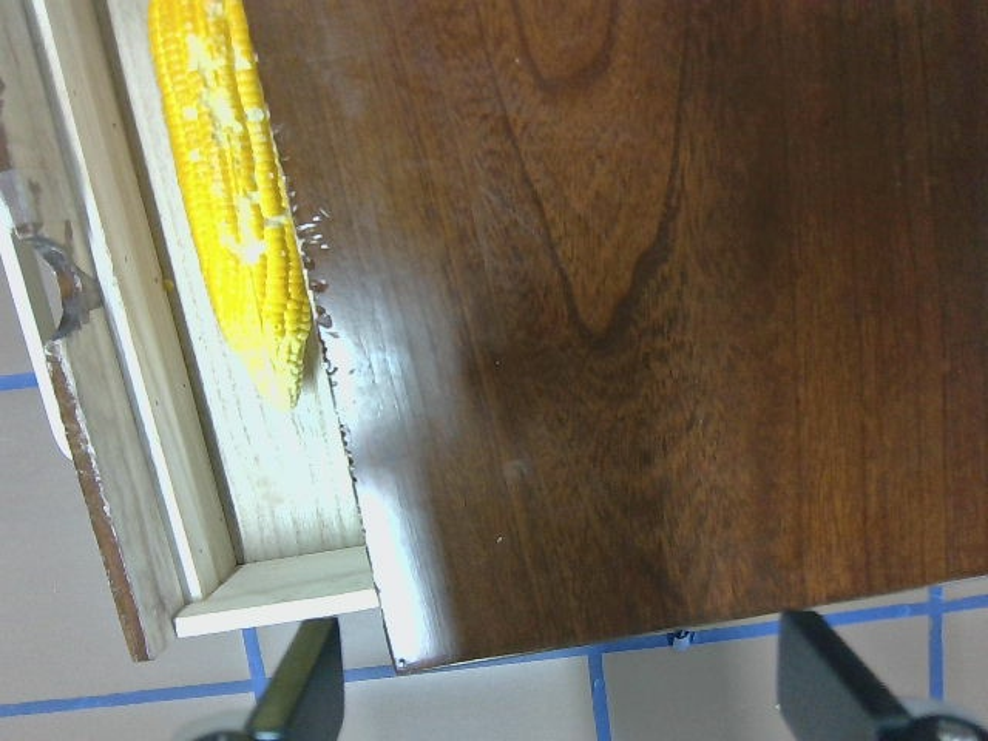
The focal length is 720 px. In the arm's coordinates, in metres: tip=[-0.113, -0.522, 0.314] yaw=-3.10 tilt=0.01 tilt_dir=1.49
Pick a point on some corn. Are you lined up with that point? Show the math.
Corn: at (232, 181)
Where the gripper would land: (533, 492)
Error right in the picture ≈ -0.117 m
Error up in the picture ≈ 0.121 m
Picture right, in the arm's axes = (cos(yaw), sin(yaw)) = (cos(-3.10), sin(-3.10)) = (-0.999, -0.042)
Picture up, in the arm's axes = (-sin(yaw), cos(yaw)) = (0.042, -0.999)
Move = error right × picture right + error up × picture up = -0.117 × (-0.999, -0.042) + 0.121 × (0.042, -0.999) = (0.122, -0.116) m
New position = tip + move = (-0.113, -0.522) + (0.122, -0.116) = (0.009, -0.638) m
Distance to move = √(0.122² + (-0.116)²) = 0.168 m
Lined up (within 0.02 m)? 0.168 ≥ 0.02, so no
